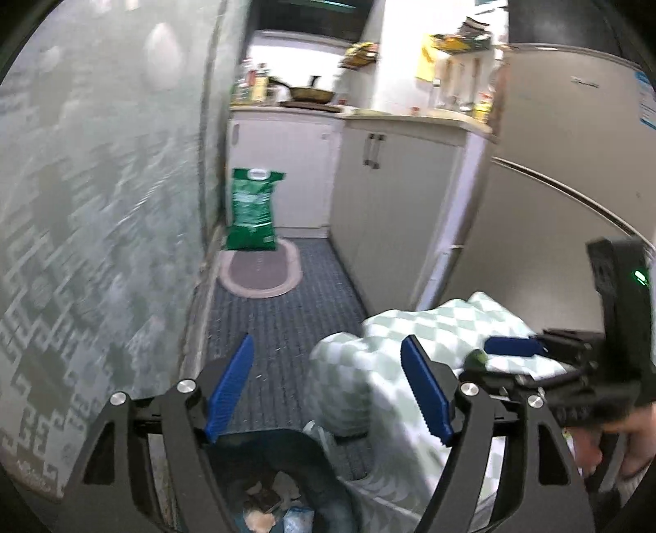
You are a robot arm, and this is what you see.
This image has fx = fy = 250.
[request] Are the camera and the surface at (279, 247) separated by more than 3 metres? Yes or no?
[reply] No.
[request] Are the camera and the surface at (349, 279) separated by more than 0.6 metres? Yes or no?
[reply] Yes.
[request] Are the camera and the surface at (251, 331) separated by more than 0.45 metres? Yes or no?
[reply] Yes.
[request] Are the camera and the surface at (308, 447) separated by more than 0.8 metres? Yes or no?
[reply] No.
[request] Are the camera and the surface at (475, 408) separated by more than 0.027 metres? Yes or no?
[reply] Yes.
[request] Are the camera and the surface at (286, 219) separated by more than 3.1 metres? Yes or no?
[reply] No.
